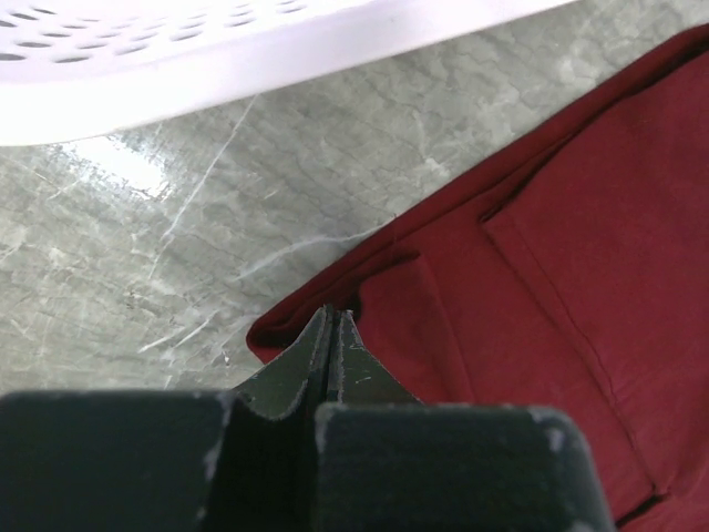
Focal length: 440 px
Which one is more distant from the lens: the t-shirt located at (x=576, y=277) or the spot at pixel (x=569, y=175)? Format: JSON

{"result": "t-shirt located at (x=576, y=277)"}

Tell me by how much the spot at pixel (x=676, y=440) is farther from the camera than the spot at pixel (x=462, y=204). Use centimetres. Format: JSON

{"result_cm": 13.9}

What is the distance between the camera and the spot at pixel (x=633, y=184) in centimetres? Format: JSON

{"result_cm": 21.7}

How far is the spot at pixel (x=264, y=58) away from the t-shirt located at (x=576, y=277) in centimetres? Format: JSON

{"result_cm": 21.6}

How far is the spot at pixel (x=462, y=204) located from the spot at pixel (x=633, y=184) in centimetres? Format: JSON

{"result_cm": 9.3}

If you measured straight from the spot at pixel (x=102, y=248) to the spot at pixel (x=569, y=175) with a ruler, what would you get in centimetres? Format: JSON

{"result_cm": 21.0}

